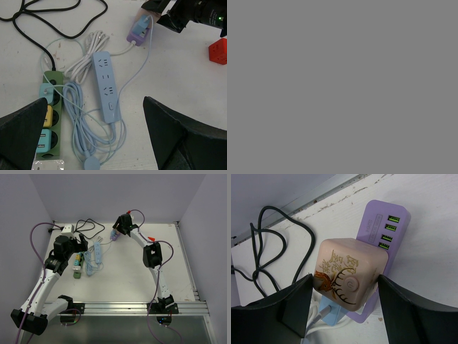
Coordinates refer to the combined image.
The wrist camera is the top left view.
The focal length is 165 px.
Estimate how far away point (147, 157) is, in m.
0.40
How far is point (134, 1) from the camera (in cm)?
57.8
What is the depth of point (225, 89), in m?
0.53
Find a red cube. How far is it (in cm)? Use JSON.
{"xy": [222, 51], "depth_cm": 51.4}
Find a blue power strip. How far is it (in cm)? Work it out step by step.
Pixel: (106, 85)
Edges: (99, 51), (113, 122)
Apparent size = √((113 − 99)² + (122 − 51)²) = 72 px
Physical size ≈ 17.5 cm
Depth = focal length × physical size ÷ apparent size = 165 × 17.5 ÷ 72 = 40.1 cm
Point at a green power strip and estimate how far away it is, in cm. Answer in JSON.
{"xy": [59, 112], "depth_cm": 36.5}
